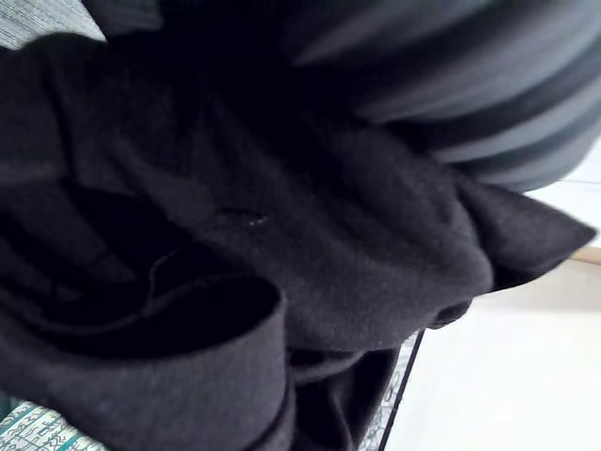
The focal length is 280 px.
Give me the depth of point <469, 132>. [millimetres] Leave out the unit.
68
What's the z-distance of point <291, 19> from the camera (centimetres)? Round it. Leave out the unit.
6
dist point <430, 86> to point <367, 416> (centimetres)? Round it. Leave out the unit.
8
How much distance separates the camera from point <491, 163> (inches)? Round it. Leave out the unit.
3
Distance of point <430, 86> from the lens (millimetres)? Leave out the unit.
63
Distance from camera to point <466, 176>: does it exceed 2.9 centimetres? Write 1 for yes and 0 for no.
1
